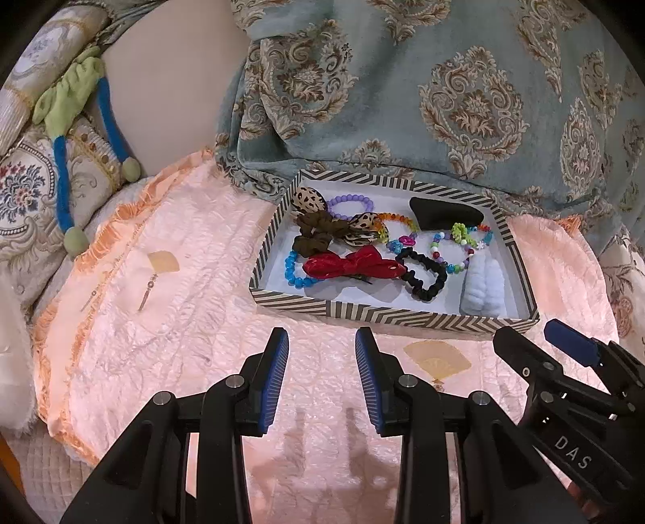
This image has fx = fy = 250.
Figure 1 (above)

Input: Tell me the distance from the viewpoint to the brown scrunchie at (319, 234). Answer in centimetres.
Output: 28.9
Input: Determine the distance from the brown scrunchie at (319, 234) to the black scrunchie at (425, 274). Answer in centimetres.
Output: 13.8
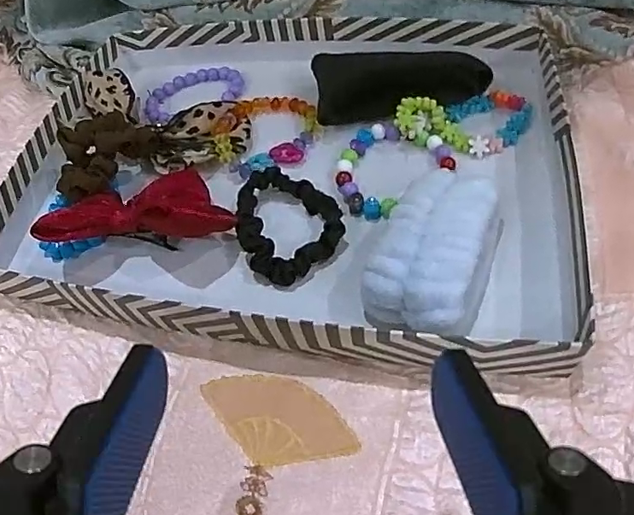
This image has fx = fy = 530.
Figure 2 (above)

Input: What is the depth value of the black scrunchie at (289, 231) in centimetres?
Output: 27.8
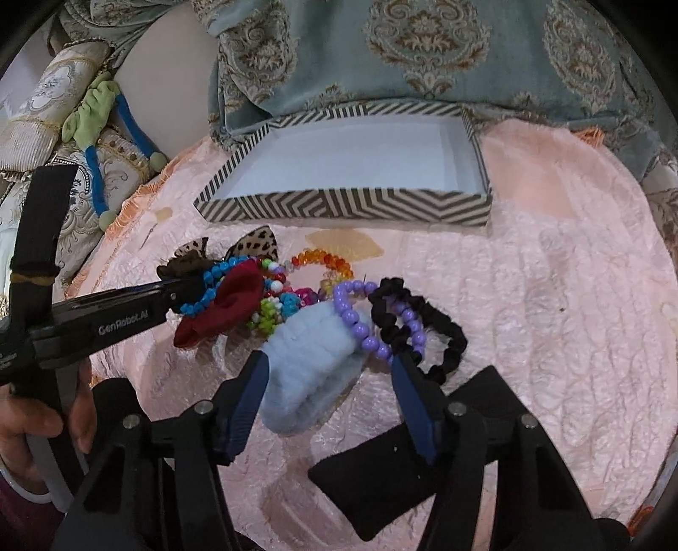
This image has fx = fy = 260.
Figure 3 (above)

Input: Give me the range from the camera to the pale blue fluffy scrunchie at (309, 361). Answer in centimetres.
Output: 13.2
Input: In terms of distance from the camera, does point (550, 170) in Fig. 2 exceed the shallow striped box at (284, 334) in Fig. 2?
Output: Yes.
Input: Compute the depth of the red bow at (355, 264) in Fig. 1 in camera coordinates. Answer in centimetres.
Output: 26.4
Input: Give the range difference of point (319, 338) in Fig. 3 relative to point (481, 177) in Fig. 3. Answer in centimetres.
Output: -5.9
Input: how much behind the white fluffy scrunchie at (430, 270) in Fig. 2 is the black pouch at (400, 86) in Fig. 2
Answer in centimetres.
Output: 8.2
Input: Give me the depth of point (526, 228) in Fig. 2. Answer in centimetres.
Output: 25.8
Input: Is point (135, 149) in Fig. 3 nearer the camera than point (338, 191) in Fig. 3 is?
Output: No.
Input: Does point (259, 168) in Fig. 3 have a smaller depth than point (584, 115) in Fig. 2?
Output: No.
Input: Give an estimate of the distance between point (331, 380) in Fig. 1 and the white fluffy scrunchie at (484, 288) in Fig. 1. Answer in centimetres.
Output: 18.8
